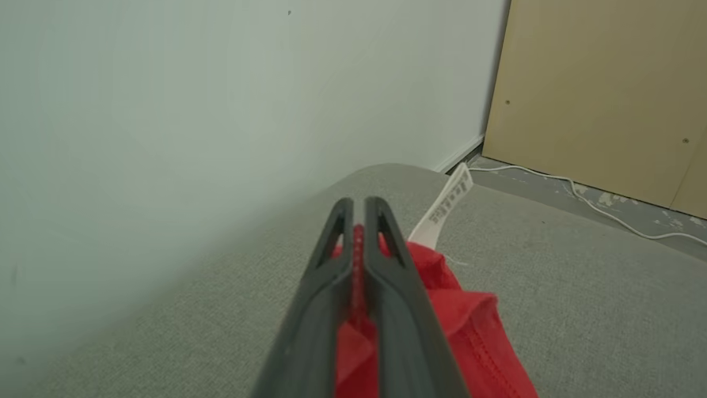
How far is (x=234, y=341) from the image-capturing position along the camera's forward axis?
0.948ft

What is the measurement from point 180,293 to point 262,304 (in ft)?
0.256

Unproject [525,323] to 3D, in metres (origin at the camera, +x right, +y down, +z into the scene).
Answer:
(0.152, 0.110, 0.336)

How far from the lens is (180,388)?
248 mm

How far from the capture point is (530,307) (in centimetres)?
35.7

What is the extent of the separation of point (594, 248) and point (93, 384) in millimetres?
514

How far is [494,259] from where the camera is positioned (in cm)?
42.1

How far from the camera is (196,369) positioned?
0.263 metres

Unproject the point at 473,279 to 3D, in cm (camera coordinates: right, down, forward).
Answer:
(11.9, 8.1, 38.2)

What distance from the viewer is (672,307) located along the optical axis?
0.373 meters

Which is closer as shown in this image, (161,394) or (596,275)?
(161,394)

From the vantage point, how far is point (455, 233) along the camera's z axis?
46.3 centimetres

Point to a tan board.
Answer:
(677, 58)

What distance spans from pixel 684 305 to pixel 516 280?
17.1 cm

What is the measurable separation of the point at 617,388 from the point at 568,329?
6.0 centimetres

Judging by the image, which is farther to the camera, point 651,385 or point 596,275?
point 596,275

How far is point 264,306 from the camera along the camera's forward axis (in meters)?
0.325
